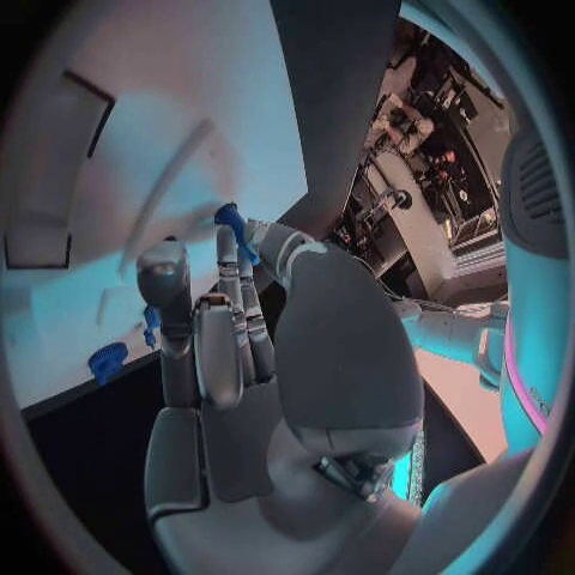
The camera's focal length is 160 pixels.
**Pick the nearer of point (297, 216) and point (222, 183). Tell me briefly.**
Between point (222, 183) and point (297, 216), the nearer to the camera turns out to be point (222, 183).

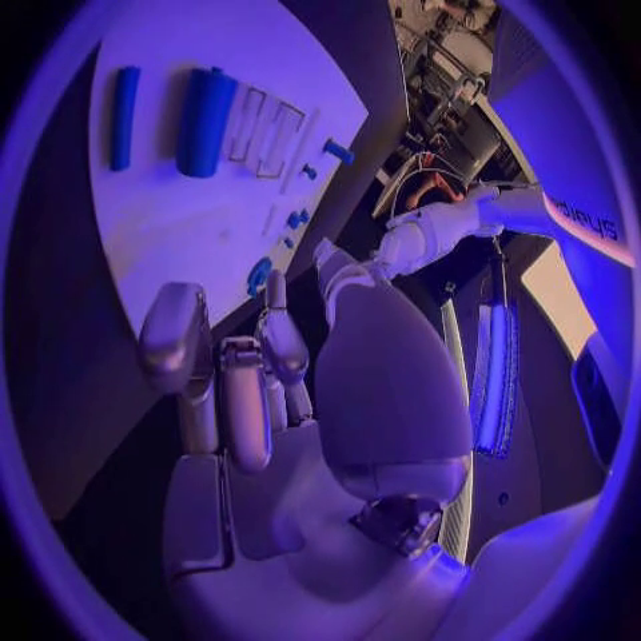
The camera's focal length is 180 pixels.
**Pick the nearer of point (235, 294) and point (167, 237). Tell me briefly.**
Between point (167, 237) and point (235, 294), the nearer to the camera turns out to be point (167, 237).

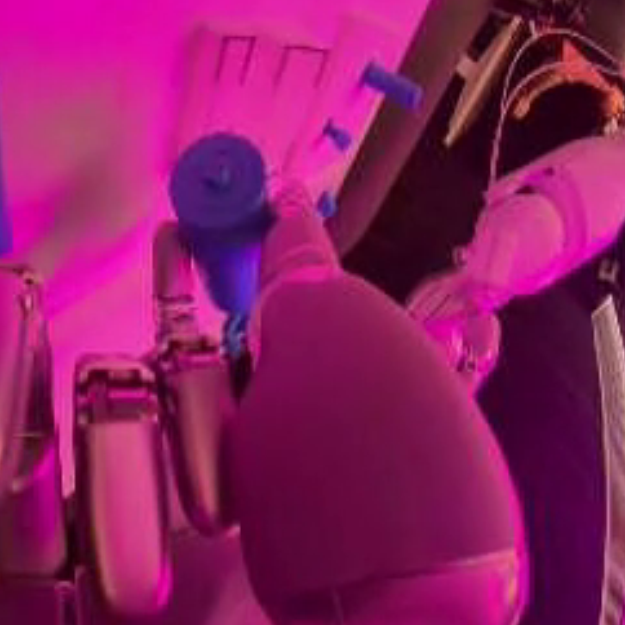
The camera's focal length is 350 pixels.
**Pick the nearer of point (435, 27) and point (89, 200). Tell me briefly.**
Between point (89, 200) and point (435, 27), the nearer to the camera turns out to be point (89, 200).

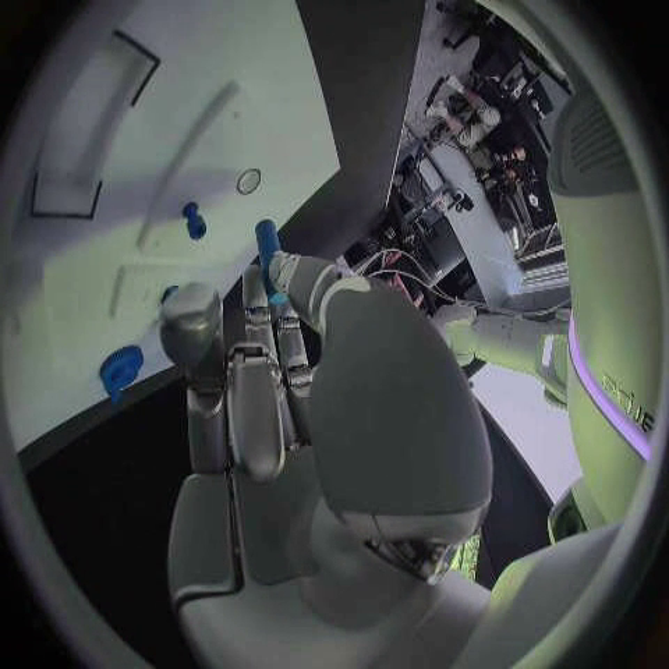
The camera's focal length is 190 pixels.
**Pick the nearer of point (356, 134) and point (322, 234). Tell me briefly.**
Between point (322, 234) and point (356, 134), the nearer to the camera turns out to be point (356, 134).

